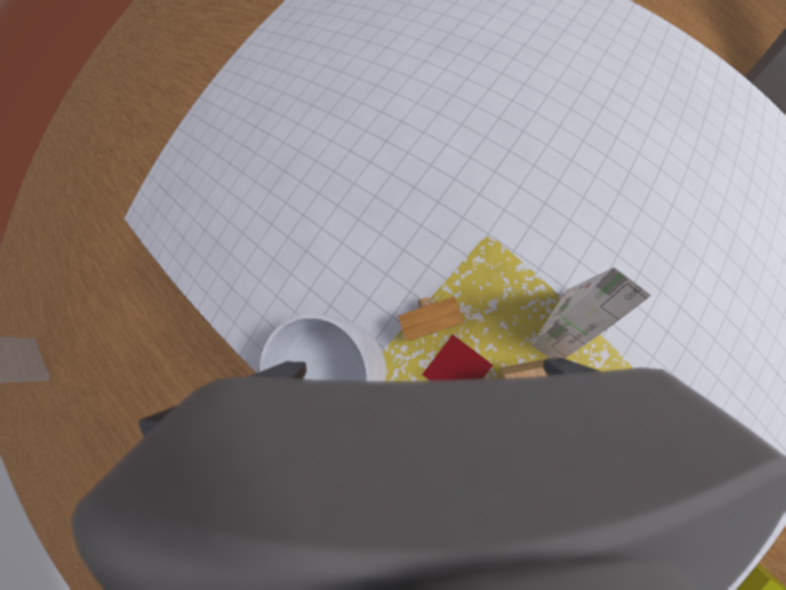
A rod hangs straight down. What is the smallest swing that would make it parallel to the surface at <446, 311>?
90 degrees
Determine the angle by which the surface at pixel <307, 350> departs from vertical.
90 degrees
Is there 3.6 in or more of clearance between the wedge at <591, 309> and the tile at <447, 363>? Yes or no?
No
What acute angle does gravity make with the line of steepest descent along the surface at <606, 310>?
26 degrees
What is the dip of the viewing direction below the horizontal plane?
75 degrees
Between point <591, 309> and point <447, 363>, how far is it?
7.4 in
